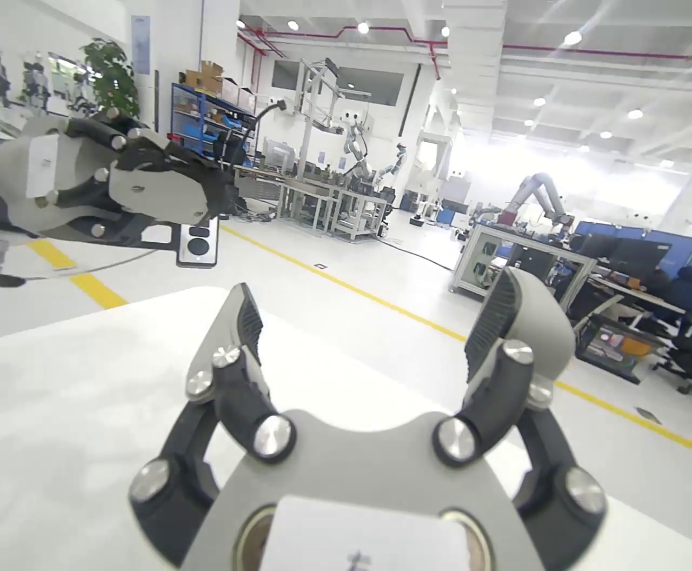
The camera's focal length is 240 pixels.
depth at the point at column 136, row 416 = 0.29 m
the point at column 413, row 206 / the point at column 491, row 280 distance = 3.82 m
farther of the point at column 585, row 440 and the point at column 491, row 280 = The point at column 491, row 280
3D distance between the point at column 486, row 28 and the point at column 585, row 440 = 5.14 m
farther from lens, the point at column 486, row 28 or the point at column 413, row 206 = The point at column 413, row 206
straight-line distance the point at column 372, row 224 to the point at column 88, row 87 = 5.53 m
